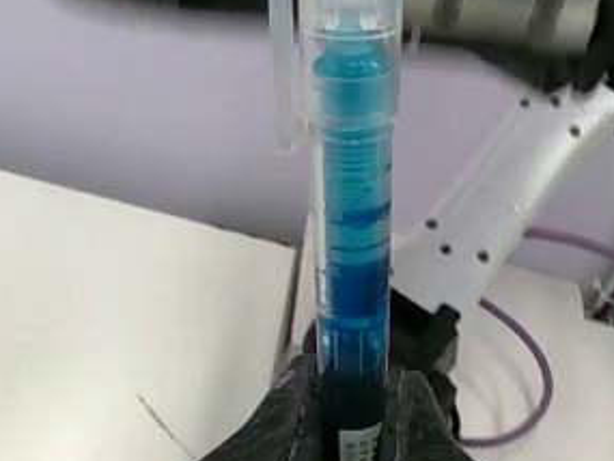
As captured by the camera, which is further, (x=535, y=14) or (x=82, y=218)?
(x=82, y=218)

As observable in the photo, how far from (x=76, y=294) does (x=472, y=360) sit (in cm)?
31.3

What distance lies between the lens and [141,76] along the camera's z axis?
0.725 meters

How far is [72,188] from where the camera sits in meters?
0.790

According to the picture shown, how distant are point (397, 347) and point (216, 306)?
0.240 m

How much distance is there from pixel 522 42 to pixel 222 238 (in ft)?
1.862

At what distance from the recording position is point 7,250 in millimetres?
655

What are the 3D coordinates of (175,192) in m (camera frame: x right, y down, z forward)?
(-0.117, -0.033, 0.784)

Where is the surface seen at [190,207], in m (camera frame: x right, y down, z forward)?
(-0.104, -0.020, 0.791)

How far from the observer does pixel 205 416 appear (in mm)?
568

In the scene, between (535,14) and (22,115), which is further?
(22,115)

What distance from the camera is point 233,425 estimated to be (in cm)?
56.7

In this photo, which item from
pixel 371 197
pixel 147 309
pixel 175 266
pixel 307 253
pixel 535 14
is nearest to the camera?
pixel 371 197

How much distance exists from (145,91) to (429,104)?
0.238 m

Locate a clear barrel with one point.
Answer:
[352, 177]

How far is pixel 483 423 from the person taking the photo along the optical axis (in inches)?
24.62

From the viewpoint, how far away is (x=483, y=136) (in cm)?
73.6

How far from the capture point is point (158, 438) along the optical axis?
54.4cm
